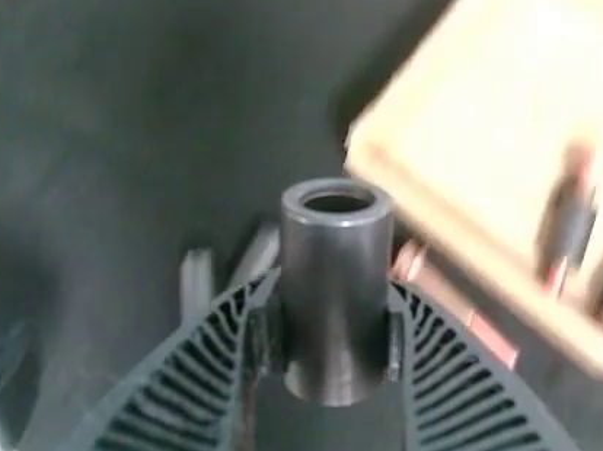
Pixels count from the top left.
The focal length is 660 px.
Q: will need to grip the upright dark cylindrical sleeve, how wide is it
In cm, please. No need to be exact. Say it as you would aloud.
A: Two centimetres
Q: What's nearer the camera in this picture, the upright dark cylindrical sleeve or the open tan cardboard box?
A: The upright dark cylindrical sleeve
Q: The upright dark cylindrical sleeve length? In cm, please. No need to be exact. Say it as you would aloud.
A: Four centimetres
